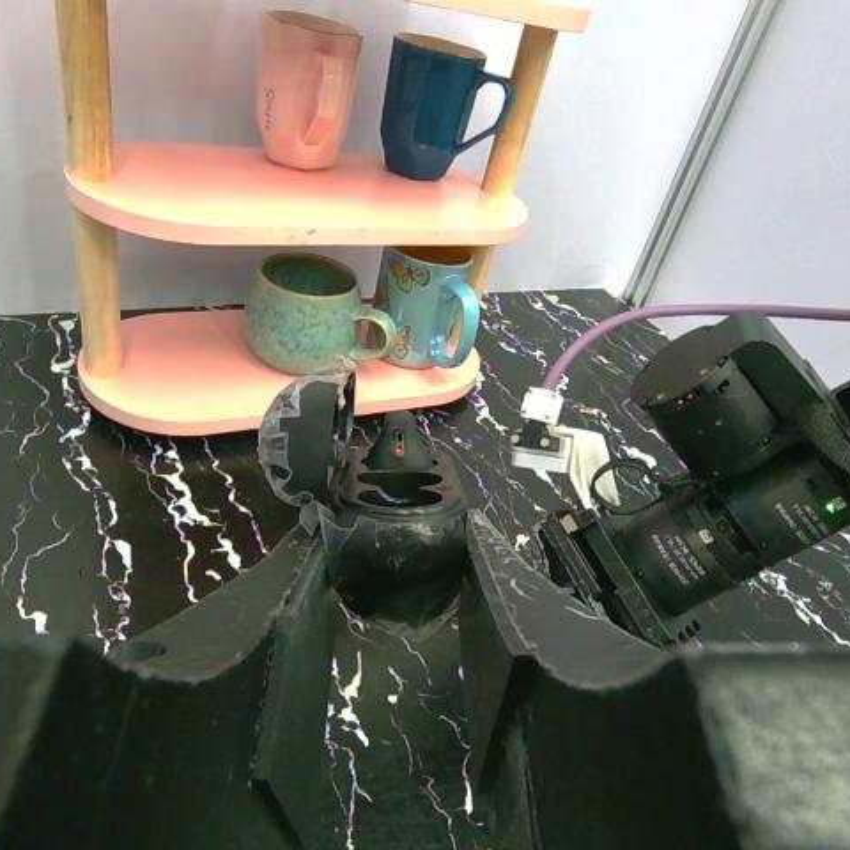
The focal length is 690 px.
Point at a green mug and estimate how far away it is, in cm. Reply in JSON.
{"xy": [307, 310], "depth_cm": 59.0}
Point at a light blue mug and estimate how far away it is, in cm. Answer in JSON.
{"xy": [425, 293], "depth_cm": 63.6}
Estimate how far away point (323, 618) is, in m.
0.09
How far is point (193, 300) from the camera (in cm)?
74.5
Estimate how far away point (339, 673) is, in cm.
10.3
